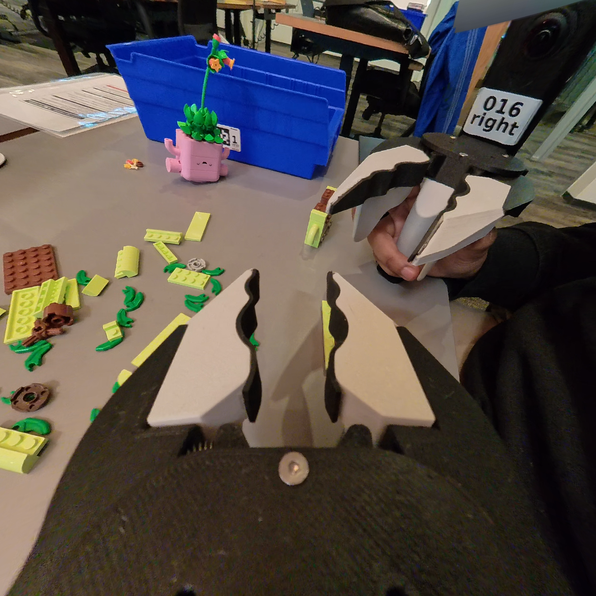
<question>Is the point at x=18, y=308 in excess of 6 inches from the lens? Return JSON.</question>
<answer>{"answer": true}</answer>
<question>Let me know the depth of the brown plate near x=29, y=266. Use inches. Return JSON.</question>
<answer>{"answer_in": 8.1}</answer>
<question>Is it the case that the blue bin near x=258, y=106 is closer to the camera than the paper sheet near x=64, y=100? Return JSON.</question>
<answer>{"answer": true}</answer>
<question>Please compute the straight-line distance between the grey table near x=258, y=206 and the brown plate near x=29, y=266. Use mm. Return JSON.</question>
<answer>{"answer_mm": 222}</answer>
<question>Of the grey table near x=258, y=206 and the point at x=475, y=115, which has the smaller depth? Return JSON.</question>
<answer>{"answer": "point at x=475, y=115"}</answer>
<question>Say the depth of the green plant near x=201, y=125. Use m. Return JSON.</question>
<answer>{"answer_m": 0.281}</answer>
